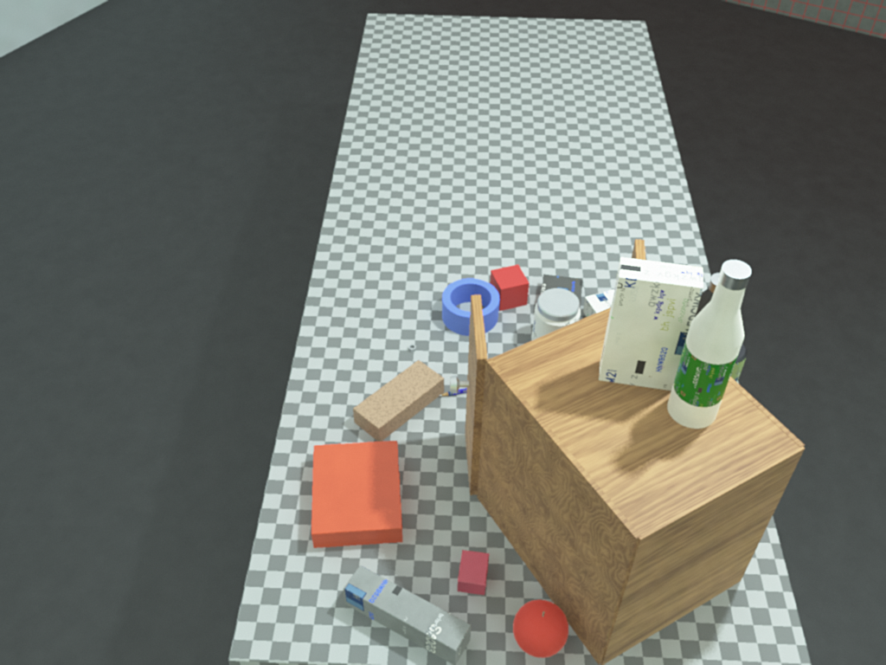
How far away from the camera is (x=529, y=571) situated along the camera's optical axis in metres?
1.30

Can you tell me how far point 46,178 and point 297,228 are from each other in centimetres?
94.0

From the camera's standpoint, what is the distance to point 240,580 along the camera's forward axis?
2.04 m

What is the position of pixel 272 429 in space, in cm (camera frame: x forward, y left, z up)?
(234.8, 44.7, -25.3)

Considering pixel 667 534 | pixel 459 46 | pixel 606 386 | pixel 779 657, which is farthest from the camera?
pixel 459 46

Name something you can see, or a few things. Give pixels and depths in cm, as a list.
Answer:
- box (356,494): 134.7 cm

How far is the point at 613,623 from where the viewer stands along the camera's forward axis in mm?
1123

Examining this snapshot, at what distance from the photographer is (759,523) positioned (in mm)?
1168

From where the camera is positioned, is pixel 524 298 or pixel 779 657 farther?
pixel 524 298

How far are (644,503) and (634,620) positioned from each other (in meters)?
0.22

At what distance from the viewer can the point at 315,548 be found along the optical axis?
52.22 inches

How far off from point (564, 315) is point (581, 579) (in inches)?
20.29

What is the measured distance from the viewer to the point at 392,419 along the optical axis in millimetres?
1457

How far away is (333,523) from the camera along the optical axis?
1.31m

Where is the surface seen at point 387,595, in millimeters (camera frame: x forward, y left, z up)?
(1224, 76, -359)

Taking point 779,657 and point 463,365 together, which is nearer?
point 779,657

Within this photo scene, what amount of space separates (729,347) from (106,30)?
3.64 metres

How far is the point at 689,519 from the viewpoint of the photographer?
3.353 feet
